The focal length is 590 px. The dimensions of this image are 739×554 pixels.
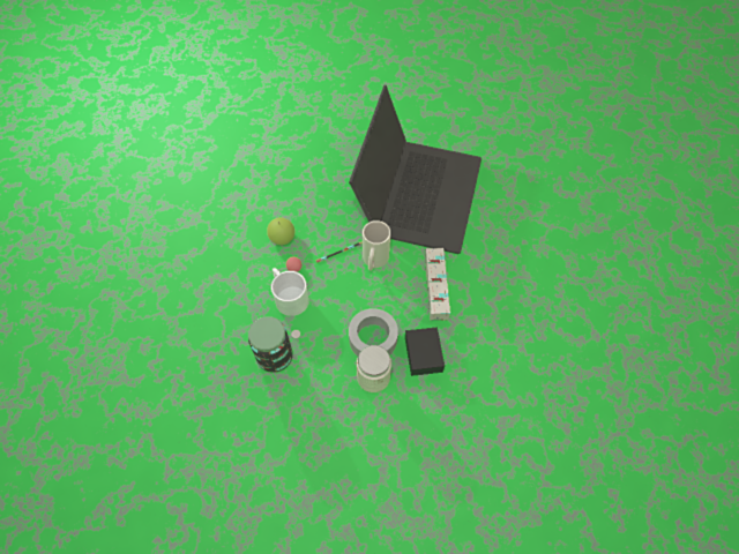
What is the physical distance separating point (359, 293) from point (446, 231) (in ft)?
0.954

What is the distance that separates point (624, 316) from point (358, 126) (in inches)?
35.81

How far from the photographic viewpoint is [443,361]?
1338 mm

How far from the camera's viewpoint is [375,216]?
1527mm

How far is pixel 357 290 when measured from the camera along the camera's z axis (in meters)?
1.476

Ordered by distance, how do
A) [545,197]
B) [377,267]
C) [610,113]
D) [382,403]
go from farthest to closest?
[610,113], [545,197], [377,267], [382,403]

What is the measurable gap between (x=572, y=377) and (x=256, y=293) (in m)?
0.784

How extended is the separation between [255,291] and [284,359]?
9.02 inches

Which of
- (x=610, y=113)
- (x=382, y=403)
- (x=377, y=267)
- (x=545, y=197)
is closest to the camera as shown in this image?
(x=382, y=403)

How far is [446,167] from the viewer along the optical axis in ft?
5.438

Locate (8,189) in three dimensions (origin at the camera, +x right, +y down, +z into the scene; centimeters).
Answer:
(-100.0, -24.2, 162.6)

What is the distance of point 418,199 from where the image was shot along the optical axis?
5.255 ft

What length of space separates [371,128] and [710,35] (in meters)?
1.310

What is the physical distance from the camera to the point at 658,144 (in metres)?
1.720

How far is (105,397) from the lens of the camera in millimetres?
1336

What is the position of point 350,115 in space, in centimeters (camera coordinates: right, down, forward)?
(-5.7, -48.6, 177.1)

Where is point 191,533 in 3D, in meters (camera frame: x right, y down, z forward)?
(-0.363, 0.523, 1.196)

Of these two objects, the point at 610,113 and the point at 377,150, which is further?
the point at 610,113

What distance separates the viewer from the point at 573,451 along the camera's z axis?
1.281 metres

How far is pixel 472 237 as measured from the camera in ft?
5.107

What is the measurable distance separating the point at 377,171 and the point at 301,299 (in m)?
0.393

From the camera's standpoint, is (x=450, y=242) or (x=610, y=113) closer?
(x=450, y=242)
